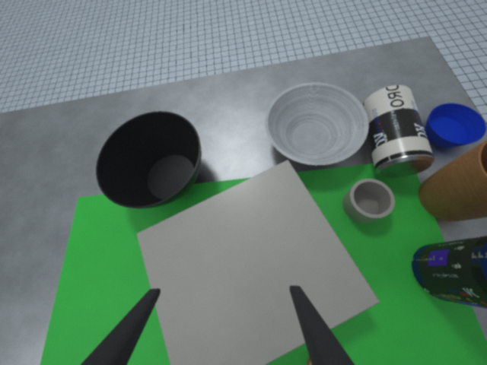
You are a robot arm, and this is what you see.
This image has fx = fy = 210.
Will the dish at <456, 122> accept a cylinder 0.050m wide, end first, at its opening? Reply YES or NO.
YES
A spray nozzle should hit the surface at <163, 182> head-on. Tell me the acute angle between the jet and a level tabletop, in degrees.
90
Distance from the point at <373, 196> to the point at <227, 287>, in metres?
0.240
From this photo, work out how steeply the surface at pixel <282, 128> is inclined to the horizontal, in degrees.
45
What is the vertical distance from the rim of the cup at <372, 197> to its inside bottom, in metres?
0.033
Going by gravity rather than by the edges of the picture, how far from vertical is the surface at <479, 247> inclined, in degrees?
0
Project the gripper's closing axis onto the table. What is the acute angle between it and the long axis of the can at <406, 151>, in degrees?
88
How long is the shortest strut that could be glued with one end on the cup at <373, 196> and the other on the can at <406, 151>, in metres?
0.019
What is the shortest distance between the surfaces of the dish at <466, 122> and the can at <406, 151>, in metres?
0.027
